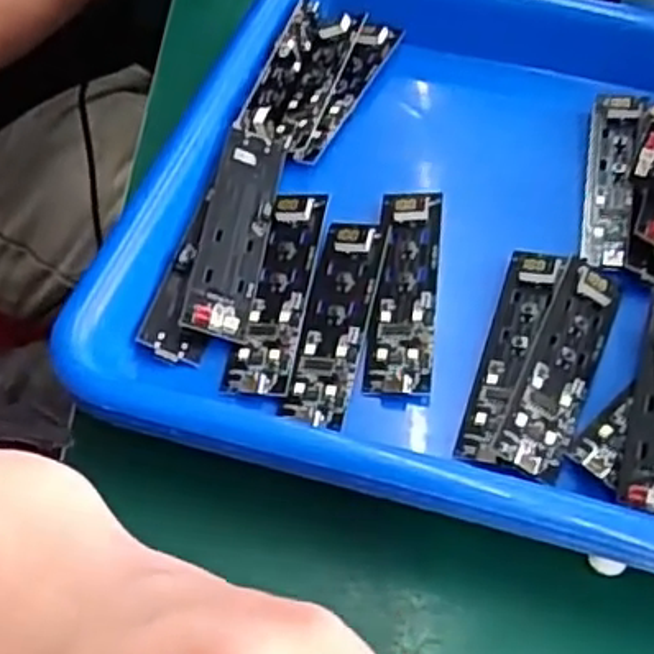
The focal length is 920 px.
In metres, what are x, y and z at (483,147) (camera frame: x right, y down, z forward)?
(0.071, -0.081, 0.421)

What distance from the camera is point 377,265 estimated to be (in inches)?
13.33

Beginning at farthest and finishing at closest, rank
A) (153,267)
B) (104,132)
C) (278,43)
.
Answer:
(104,132), (278,43), (153,267)

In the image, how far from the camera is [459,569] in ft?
0.948

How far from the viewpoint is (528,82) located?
41.8cm

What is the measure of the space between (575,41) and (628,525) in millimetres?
240

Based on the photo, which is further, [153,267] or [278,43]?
[278,43]

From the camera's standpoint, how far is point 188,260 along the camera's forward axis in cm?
33.4

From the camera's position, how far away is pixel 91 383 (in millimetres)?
283

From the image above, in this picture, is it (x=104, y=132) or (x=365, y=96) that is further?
(x=104, y=132)

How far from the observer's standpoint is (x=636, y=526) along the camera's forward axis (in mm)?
249

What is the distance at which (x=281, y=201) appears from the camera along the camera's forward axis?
13.88 inches

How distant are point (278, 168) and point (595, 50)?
0.155 meters

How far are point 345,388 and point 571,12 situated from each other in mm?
208

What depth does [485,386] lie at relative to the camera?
12.11 inches

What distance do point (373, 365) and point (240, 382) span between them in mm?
46

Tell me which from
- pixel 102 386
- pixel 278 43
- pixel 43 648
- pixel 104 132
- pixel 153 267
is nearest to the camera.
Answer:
pixel 43 648

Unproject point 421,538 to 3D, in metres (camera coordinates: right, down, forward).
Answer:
(0.030, 0.068, 0.290)

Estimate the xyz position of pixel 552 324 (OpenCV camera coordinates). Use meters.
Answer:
(0.078, -0.001, 0.316)

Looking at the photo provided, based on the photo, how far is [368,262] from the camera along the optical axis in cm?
33.7

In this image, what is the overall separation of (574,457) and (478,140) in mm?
184

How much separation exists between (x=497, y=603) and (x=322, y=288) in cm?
12.4

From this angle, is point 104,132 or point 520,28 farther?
point 104,132
